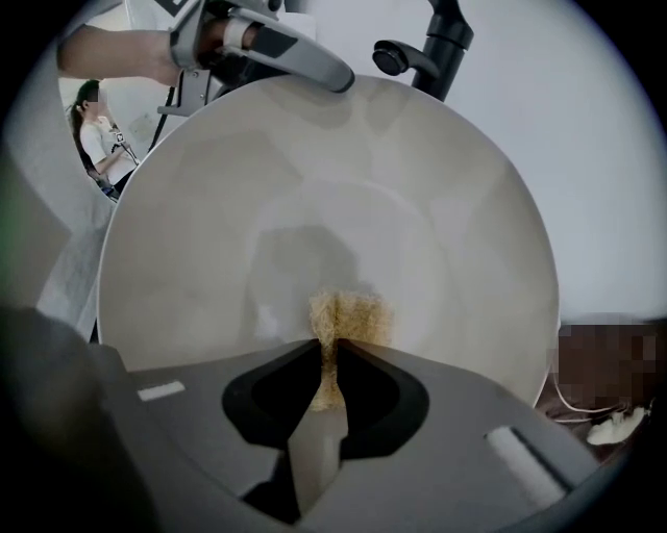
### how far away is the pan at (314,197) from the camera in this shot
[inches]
5.1 inches

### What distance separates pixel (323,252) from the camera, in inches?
5.2 inches

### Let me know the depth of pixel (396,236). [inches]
5.2 inches

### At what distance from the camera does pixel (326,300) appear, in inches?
4.5 inches

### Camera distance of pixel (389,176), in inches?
5.1 inches

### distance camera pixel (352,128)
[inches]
4.6 inches

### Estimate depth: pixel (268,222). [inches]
4.9 inches

